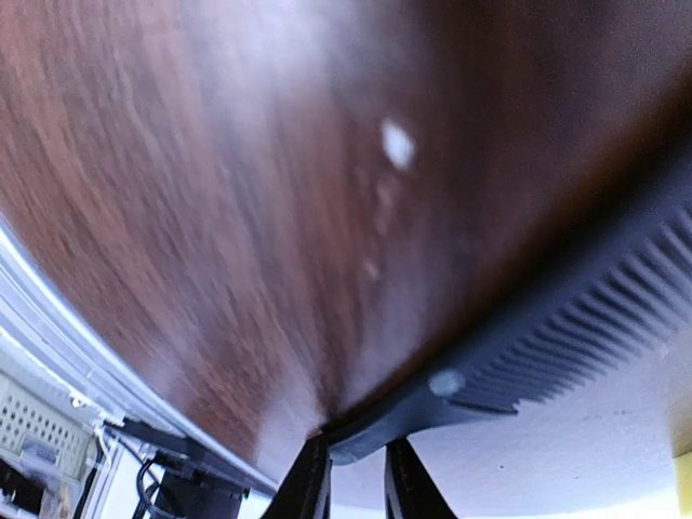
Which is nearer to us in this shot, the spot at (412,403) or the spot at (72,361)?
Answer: the spot at (412,403)
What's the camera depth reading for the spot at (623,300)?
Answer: 3.8 centimeters
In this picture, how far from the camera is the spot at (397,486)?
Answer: 7.0 centimeters
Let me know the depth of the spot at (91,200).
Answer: 4.0 centimeters
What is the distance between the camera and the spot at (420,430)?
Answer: 7.5 centimeters
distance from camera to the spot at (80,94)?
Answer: 2.9 centimeters
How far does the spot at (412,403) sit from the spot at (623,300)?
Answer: 3.9 centimeters
